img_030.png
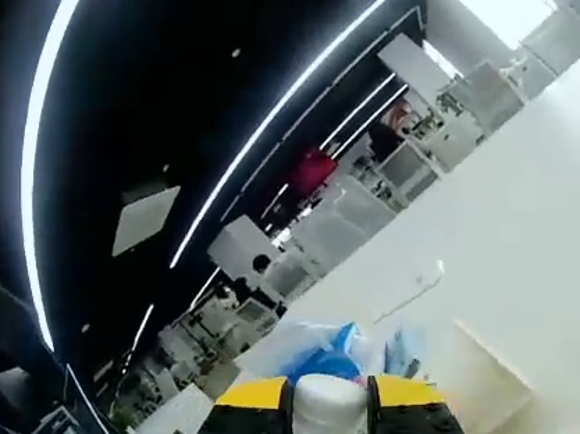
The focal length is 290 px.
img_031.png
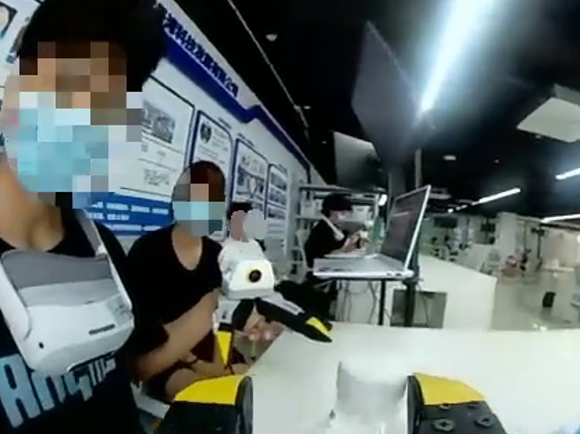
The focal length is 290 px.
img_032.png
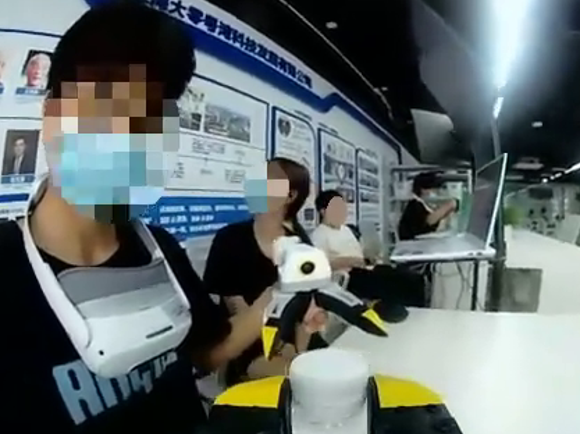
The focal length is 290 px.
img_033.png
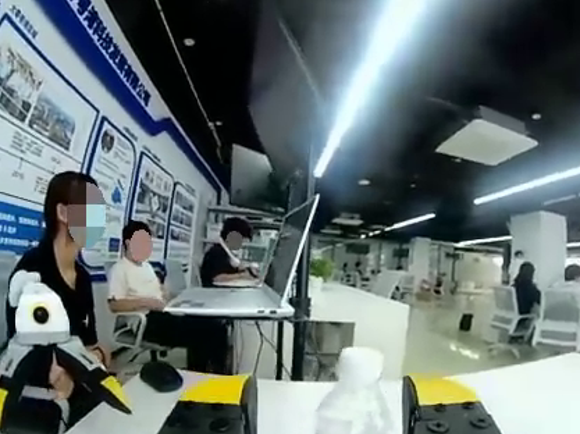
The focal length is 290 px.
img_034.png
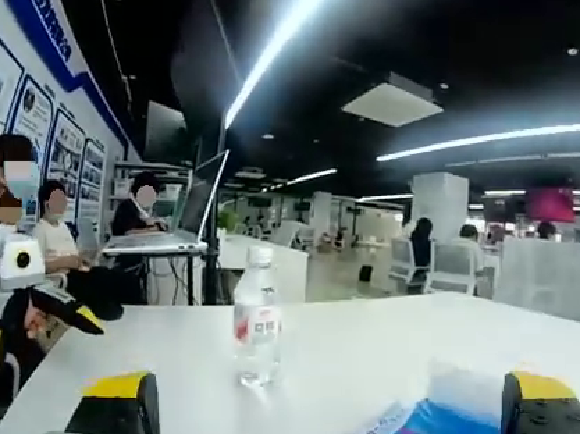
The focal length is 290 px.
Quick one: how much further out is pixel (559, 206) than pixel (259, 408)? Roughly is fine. 191 cm
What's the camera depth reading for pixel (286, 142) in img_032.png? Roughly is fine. 241 cm
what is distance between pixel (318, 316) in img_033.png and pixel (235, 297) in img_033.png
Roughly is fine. 139 cm
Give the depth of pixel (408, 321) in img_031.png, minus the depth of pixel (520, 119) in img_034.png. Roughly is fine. -191 cm
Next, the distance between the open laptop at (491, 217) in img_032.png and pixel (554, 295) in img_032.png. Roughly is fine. 149 cm
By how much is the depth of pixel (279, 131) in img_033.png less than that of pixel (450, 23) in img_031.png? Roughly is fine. 75 cm
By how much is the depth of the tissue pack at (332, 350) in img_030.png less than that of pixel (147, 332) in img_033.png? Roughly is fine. 139 cm
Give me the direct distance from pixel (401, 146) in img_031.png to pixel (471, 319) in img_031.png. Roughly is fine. 154 cm
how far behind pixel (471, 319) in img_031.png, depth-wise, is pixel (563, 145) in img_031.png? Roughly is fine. 92 cm
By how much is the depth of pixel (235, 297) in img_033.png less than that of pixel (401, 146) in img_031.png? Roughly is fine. 22 cm
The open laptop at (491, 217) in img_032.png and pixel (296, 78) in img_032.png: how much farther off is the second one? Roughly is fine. 195 cm
